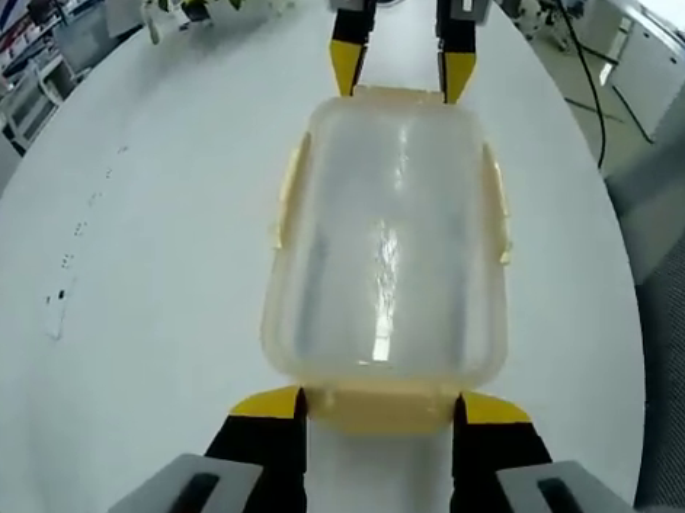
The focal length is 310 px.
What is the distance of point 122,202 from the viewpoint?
11.27 inches

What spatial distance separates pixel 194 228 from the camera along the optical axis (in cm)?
25.7

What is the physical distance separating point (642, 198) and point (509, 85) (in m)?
0.231

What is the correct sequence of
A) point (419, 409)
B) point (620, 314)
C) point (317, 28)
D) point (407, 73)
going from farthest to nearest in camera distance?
point (317, 28)
point (407, 73)
point (620, 314)
point (419, 409)

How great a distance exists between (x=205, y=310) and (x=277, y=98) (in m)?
0.258

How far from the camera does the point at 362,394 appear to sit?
0.107 m

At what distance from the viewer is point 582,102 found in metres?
1.564

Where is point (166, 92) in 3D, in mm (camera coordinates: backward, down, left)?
(-388, -258, 296)

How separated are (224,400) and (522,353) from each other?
0.699ft

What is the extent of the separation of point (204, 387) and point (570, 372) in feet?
0.884

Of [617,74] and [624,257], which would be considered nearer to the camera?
[624,257]

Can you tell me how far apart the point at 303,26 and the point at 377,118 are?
427 millimetres

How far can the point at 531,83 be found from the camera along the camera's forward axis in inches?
13.00

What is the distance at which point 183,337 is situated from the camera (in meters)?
0.213

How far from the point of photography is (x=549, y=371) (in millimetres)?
174

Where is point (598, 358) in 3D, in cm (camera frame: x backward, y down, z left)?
(-17.0, 8.3, -19.7)

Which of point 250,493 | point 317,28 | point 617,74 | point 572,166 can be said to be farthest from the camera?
point 617,74

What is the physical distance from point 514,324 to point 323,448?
15.7cm

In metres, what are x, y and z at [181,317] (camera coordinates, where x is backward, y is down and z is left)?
(-0.220, 0.049, 0.131)

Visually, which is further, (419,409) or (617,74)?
(617,74)

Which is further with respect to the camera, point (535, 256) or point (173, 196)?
point (173, 196)

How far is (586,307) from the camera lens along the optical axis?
19.0cm

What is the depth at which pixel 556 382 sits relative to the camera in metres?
0.169
